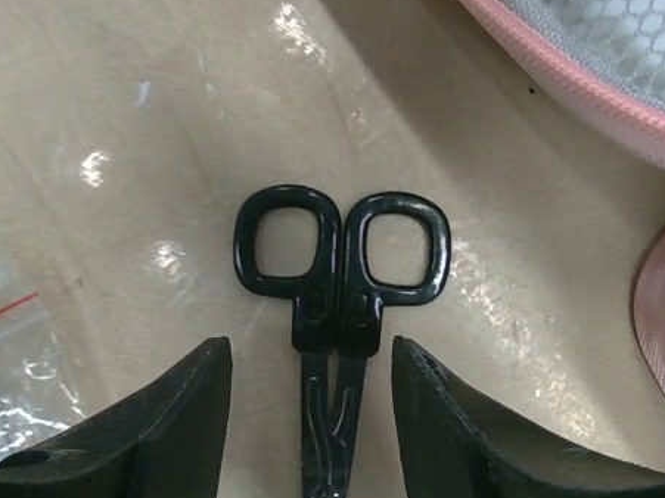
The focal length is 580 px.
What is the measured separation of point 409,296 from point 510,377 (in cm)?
3.9

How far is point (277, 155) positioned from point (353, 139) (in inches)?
0.89

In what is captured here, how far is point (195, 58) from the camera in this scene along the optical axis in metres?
0.172

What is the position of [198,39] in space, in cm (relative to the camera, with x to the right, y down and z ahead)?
(-4.0, -6.2, 17.2)

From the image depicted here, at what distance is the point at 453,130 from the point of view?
0.172 m

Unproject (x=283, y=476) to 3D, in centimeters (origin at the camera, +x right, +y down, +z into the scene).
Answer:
(-1.5, 6.9, 17.1)

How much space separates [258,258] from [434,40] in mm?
81

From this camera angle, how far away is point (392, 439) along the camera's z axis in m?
0.171

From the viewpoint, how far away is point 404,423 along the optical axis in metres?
0.127

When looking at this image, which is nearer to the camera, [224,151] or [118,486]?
[118,486]

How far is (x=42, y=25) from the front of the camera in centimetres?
17.3

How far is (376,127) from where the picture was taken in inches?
6.77

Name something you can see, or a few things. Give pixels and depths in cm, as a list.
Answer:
- scissors (326, 324): 16.9 cm

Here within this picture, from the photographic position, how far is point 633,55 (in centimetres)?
10.7

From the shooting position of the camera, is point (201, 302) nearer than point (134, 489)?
No

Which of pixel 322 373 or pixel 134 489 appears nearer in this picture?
pixel 134 489

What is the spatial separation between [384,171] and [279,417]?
7.9 centimetres

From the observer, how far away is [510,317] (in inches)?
6.74
